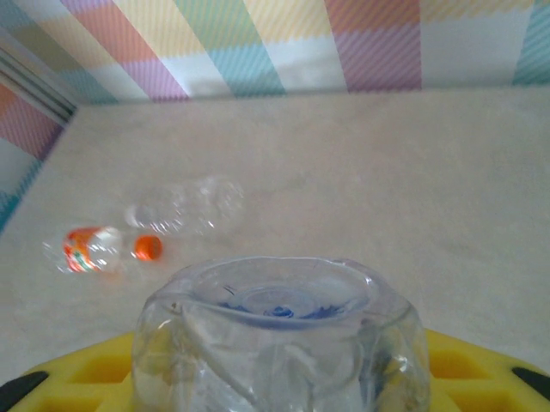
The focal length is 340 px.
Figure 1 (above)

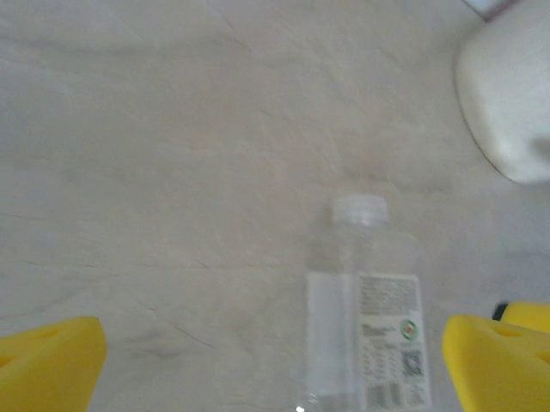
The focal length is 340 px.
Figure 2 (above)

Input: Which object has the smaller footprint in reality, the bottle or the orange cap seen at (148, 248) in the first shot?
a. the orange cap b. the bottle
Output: a
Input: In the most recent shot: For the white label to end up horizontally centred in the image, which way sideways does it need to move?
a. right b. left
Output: b
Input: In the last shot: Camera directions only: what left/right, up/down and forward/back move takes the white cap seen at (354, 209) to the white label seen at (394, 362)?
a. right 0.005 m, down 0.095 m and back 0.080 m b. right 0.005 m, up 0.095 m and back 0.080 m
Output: a
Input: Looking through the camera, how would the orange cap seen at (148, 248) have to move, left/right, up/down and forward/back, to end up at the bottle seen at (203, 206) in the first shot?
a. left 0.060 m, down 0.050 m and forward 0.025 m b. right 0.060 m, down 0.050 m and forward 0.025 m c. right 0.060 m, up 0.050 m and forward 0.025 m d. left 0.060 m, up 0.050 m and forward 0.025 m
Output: c
